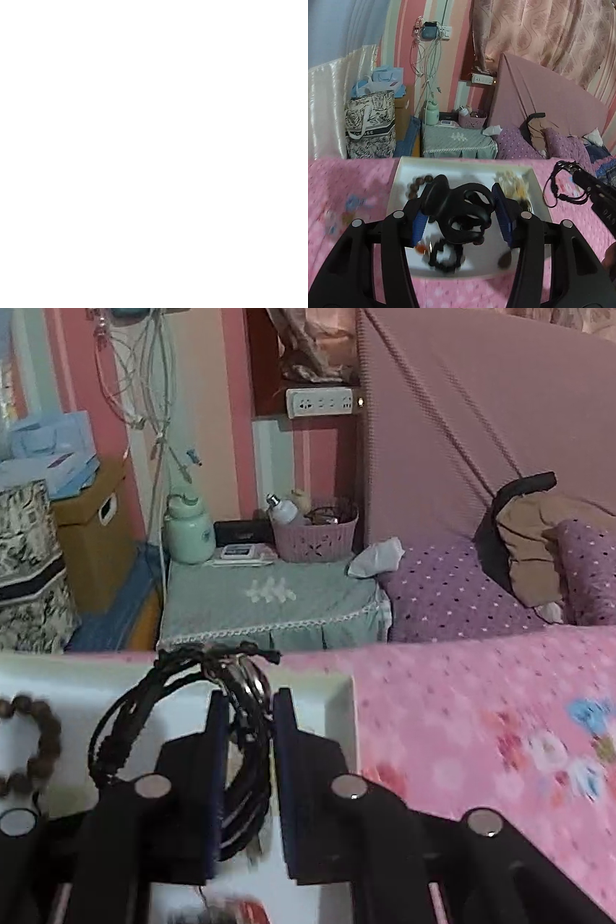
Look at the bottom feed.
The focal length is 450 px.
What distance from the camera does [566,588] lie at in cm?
78.7

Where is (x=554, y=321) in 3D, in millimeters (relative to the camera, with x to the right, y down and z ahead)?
(653, -704, 806)

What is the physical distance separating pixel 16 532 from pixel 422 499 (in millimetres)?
794

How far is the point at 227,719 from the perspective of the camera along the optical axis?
0.108 m

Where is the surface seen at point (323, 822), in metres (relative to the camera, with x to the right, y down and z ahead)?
(0.004, 0.037, 0.074)

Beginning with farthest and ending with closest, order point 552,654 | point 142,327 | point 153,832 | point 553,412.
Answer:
point 553,412 > point 142,327 > point 552,654 > point 153,832

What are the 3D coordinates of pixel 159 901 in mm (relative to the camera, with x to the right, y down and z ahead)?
(-81, 172, 214)

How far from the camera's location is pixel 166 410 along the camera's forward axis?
0.870 metres

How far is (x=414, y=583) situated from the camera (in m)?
0.861

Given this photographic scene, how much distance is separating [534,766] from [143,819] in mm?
293

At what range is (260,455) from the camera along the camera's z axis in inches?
38.32

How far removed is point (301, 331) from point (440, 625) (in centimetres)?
63.2

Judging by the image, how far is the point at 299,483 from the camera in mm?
1032

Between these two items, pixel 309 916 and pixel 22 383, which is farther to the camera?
pixel 22 383

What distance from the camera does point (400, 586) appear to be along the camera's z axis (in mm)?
867

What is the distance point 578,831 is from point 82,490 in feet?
2.894

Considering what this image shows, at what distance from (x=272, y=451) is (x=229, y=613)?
391 millimetres

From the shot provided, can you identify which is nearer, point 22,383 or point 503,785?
point 503,785

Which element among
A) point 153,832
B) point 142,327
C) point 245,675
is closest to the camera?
point 153,832

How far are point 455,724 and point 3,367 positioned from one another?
1092mm

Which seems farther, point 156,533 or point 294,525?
point 156,533

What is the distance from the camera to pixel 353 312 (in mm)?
794

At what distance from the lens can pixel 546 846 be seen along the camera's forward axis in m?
0.231
